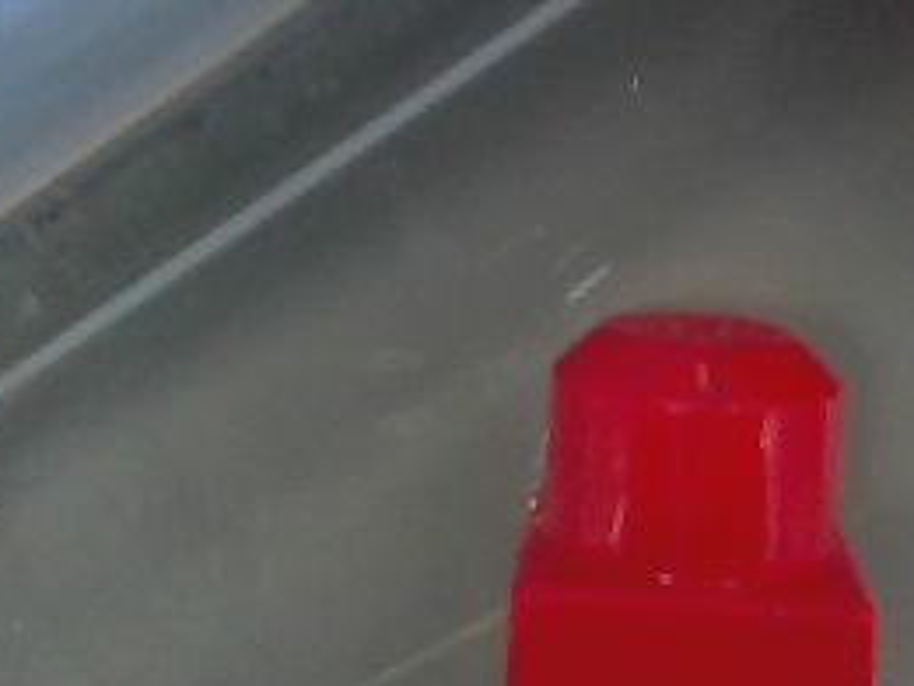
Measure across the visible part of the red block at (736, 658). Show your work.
Physical size ≈ 3.1 cm
Edge pixels: (505, 642), (875, 668)
Size in pixels = √((875 − 505)² + (668 − 642)²) = 371 px
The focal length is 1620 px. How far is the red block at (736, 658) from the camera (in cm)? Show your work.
Distance from the camera = focal length × physical size / size in pixels = 1620 × 3.1 / 371 = 13.5 cm
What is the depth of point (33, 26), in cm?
13.5
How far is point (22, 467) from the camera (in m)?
0.176
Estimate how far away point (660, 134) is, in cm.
16.5
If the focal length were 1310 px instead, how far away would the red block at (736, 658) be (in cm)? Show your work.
Distance from the camera = focal length × physical size / size in pixels = 1310 × 3.1 / 371 = 10.9 cm
